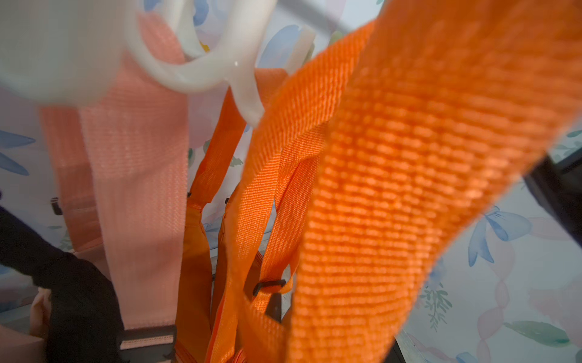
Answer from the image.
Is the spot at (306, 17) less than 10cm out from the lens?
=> No.
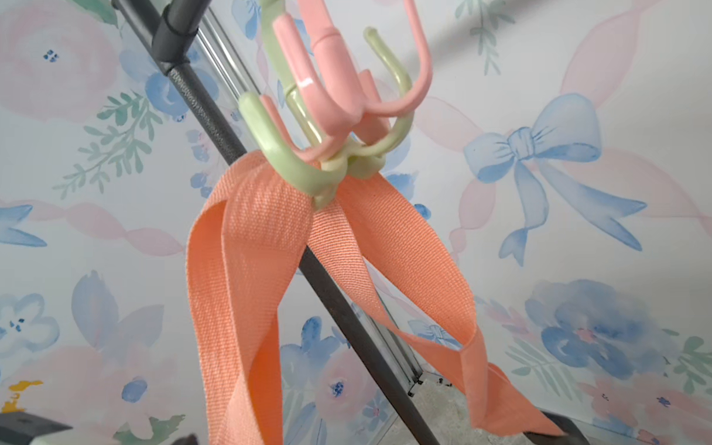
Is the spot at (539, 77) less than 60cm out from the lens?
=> Yes.
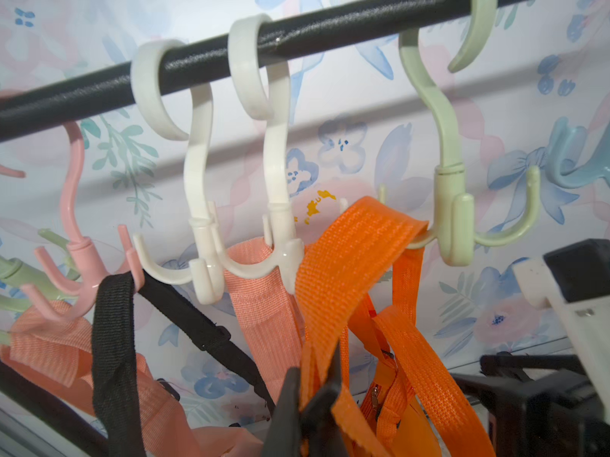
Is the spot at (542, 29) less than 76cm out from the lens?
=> Yes.
